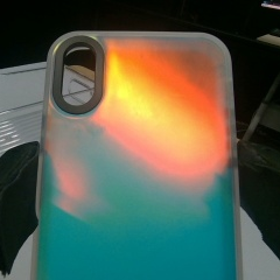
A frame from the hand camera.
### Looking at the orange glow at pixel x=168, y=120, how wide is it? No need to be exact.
4 cm

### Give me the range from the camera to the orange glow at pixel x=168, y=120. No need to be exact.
9 cm

